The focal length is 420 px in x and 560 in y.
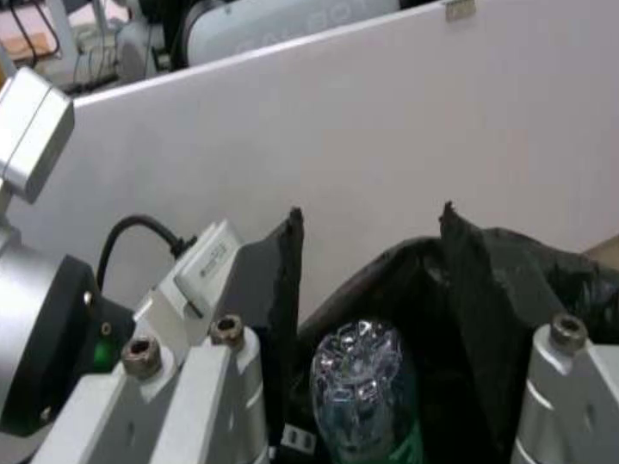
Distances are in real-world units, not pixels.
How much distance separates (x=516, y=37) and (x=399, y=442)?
53.7 centimetres

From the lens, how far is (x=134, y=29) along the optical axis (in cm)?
226.2

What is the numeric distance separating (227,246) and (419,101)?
15.84 inches

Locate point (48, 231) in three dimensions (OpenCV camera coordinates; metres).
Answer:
(-0.290, -0.001, 0.491)

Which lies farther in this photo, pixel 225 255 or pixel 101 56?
pixel 101 56

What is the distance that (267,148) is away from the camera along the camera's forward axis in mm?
535

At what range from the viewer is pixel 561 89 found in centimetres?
63.9

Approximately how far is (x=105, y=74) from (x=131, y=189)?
2.338 meters

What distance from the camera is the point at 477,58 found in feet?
1.901

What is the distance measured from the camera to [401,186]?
0.609m

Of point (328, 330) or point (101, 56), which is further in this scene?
point (101, 56)

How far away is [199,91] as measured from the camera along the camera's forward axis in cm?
49.1

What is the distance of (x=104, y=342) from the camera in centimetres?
21.3

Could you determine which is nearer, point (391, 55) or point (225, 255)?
point (225, 255)

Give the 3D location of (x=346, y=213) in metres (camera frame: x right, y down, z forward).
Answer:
(0.054, -0.020, 0.597)

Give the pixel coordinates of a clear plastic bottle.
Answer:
[364,418]

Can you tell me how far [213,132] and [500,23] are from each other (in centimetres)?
40.8

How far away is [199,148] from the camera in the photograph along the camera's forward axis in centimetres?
51.1
